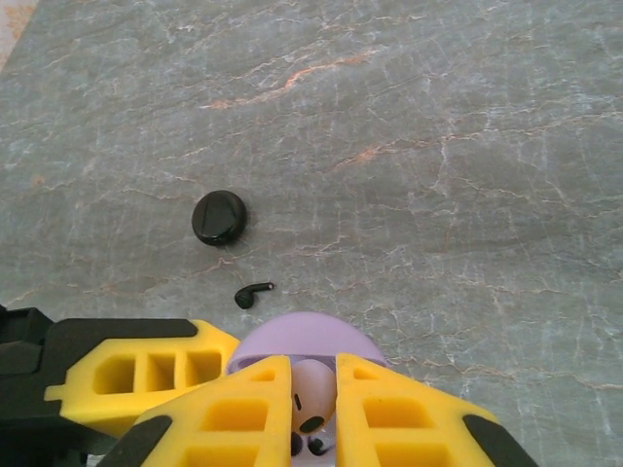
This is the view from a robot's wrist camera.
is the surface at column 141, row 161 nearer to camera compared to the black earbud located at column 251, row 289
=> No.
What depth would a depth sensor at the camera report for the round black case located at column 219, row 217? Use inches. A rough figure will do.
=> Around 13 inches.
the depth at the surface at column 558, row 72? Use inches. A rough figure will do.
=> Around 11 inches.
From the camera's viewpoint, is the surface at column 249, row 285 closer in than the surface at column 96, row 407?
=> No.
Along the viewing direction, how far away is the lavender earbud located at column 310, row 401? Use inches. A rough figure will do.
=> Around 4 inches.
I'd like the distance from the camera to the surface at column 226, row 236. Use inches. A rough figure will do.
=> Around 12 inches.
